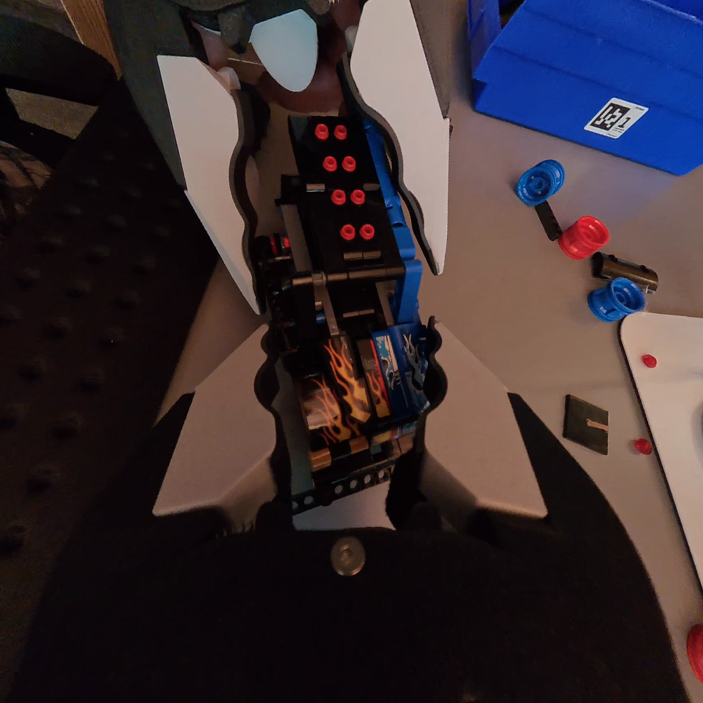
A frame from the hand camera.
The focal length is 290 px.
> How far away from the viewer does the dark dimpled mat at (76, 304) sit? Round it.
15 centimeters
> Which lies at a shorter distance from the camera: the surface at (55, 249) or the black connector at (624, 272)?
the surface at (55, 249)
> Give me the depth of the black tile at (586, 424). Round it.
21 centimeters
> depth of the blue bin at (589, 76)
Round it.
26 centimeters
